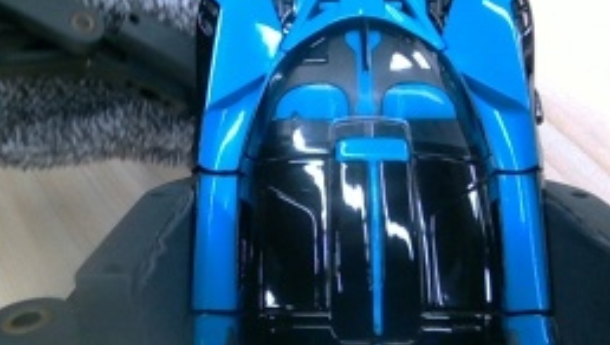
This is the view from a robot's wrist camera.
camera depth of the blue car at pixel (372, 135) (cm) = 8.1
real distance the spot at (552, 133) to the blue car at pixel (372, 135) (cm) = 15.2
z offset the spot at (3, 64) from the spot at (216, 164) (cm) = 2.9
the spot at (192, 315) → the spot at (469, 53) length (cm) = 6.2
z offset the spot at (95, 218) from the spot at (95, 114) (cm) = 7.1
which nearer the spot at (552, 133) vs the spot at (469, 53) = spot at (469, 53)
camera-to-spot at (192, 315) distance (cm) = 7.8
